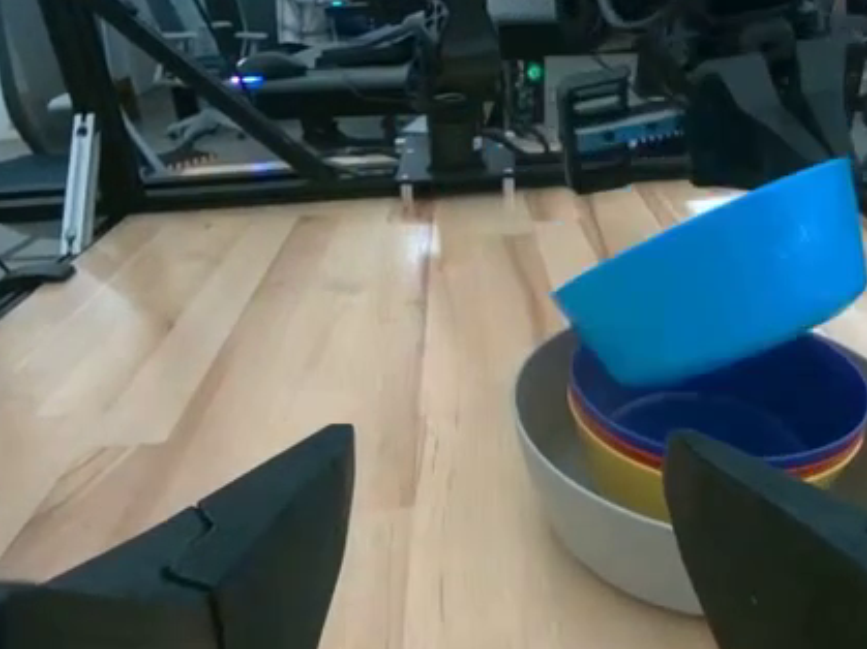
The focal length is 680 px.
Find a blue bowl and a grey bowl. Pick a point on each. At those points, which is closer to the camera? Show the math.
Blue bowl: pixel (748, 273), depth ≈ 19.0 cm
Grey bowl: pixel (623, 546), depth ≈ 24.0 cm
Compare the depths: 19.0 < 24.0
Closer to the camera: blue bowl
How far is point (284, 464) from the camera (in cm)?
8.8
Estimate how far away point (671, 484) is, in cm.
10.5
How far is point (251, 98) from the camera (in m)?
1.108
